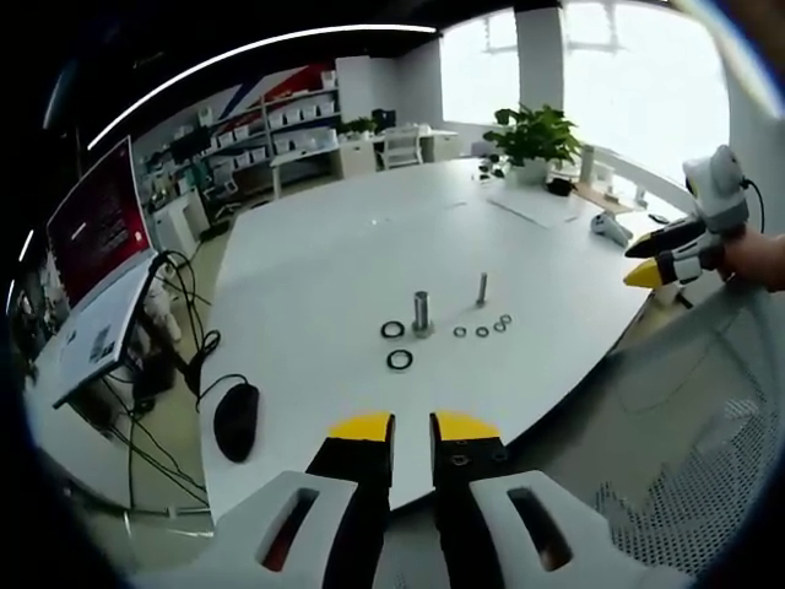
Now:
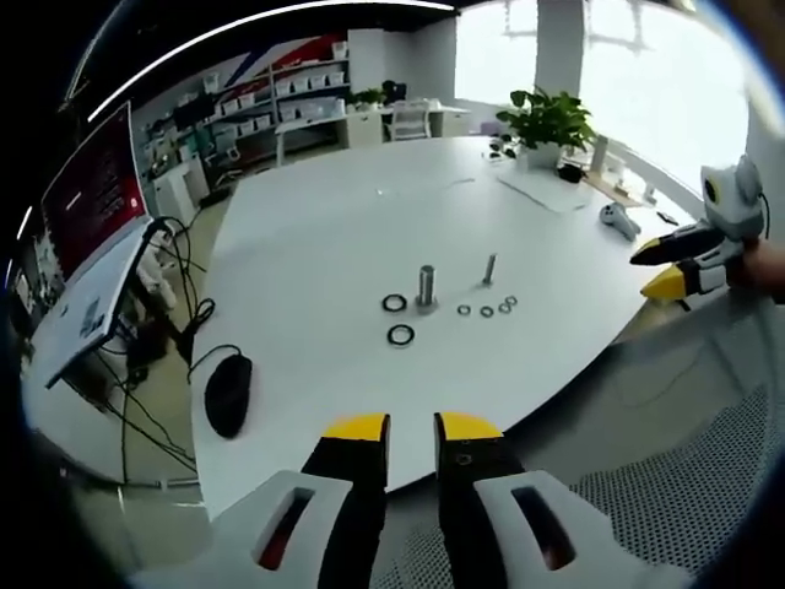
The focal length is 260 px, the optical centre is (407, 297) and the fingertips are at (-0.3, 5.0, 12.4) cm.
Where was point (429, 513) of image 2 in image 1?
[434, 531]
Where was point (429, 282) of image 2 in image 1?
[424, 307]
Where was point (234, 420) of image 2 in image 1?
[243, 444]
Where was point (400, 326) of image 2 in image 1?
[399, 351]
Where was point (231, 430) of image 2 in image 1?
[240, 454]
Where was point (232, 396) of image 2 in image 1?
[240, 422]
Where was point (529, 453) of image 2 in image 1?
[530, 465]
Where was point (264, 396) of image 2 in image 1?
[271, 422]
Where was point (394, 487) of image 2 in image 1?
[398, 505]
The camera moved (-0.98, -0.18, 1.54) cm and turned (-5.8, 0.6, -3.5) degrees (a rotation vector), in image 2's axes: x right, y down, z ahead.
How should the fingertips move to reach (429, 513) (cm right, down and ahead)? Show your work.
Same point in image 1: (434, 531)
Lens distortion: too large to triangulate
Estimated depth ≈ 18.8 cm
Right of the camera ≈ 2.2 cm
Down from the camera ≈ 21.1 cm
From the fingertips = (right, down, depth) - fingertips = (2.2, 21.1, 18.8) - (-0.3, 5.0, 12.4) = (2.5, 16.1, 6.4) cm
Between the fingers? no
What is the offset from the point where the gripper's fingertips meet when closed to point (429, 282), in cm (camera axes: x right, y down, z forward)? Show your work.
Same point in image 1: (424, 307)
Lens distortion: small
Corrected for the turn = (424, 307) rotated by (5.8, -0.6, 3.5) degrees = (421, 282)
Shift in x = 421 - 429 = -8 px, too small to triangulate
Estimated depth ≈ 32.9 cm
Right of the camera = (x - centre x) * depth / focal length = (429 - 407) * 32.9 / 260 = 2.8 cm
Down from the camera = (y - centre y) * depth / focal length = (282 - 297) * 32.9 / 260 = -1.9 cm
From the fingertips = (right, down, depth) - fingertips = (2.8, -1.9, 32.9) - (-0.3, 5.0, 12.4) = (3.1, -6.9, 20.5) cm
Between the fingers? no
